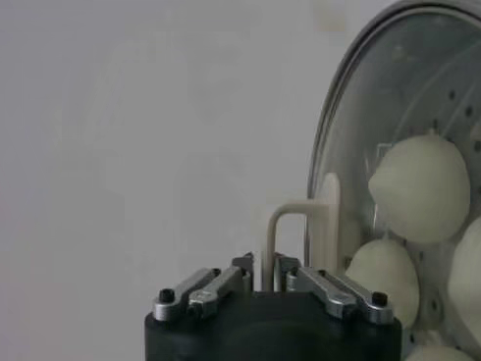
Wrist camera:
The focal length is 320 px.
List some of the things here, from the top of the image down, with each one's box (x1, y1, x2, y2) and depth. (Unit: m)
- white steamed bun: [369, 134, 470, 243]; 0.213 m
- white steamed bun: [346, 239, 419, 328]; 0.264 m

